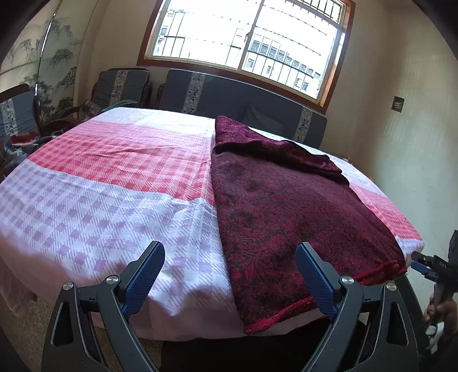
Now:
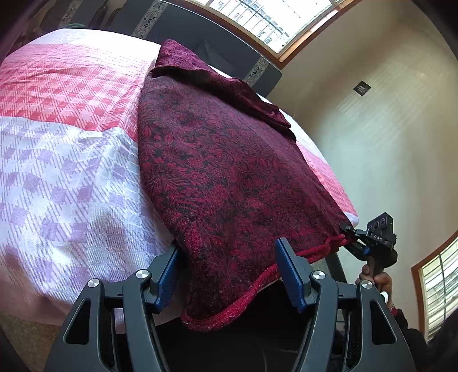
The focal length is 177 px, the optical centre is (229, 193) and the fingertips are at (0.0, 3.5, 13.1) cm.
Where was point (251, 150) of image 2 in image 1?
[305, 202]
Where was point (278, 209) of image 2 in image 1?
[331, 246]
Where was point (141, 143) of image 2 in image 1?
[219, 207]
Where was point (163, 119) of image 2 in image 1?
[232, 189]
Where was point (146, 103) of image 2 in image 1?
[217, 177]
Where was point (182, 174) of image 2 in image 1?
[247, 233]
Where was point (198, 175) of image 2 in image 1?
[259, 233]
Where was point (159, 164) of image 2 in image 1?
[233, 224]
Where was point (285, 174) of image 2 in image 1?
[337, 216]
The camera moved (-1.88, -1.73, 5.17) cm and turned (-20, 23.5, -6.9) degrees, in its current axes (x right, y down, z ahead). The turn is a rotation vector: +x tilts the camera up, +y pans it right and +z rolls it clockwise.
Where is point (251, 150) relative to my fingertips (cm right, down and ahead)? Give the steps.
Same point in image 1: (305, 202)
Lens distortion: too large to triangulate
Estimated depth ~ 23.3 cm
Right of the camera = (x - centre x) * depth / focal length = (251 - 229) * 23.3 / 177 = 2.9 cm
Down from the camera = (y - centre y) * depth / focal length = (150 - 193) * 23.3 / 177 = -5.7 cm
From the fingertips = (right, down, depth) - fingertips = (2.9, -5.7, 23.3) - (0.0, 3.5, 13.1) = (2.9, -9.2, 10.2) cm
Between the fingers? no
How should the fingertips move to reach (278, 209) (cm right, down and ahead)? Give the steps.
Same point in image 1: (331, 246)
Lens distortion: too large to triangulate
Estimated depth ~ 19.1 cm
Right of the camera = (x - centre x) * depth / focal length = (278 - 229) * 19.1 / 177 = 5.3 cm
Down from the camera = (y - centre y) * depth / focal length = (209 - 193) * 19.1 / 177 = 1.7 cm
From the fingertips = (right, down, depth) - fingertips = (5.3, 1.7, 19.1) - (0.0, 3.5, 13.1) = (5.3, -1.8, 6.0) cm
Between the fingers? no
